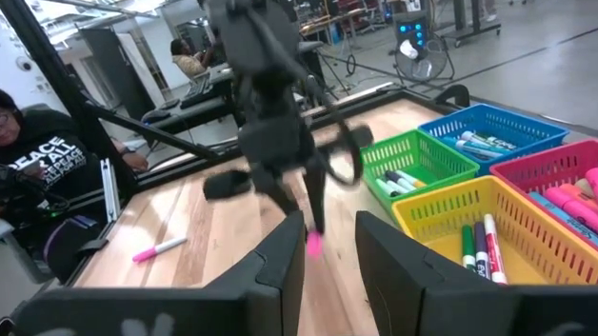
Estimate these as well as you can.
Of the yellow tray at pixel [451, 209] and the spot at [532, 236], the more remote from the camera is the yellow tray at pixel [451, 209].
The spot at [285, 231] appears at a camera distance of 3.4 inches.
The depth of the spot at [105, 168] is 27.7 inches.
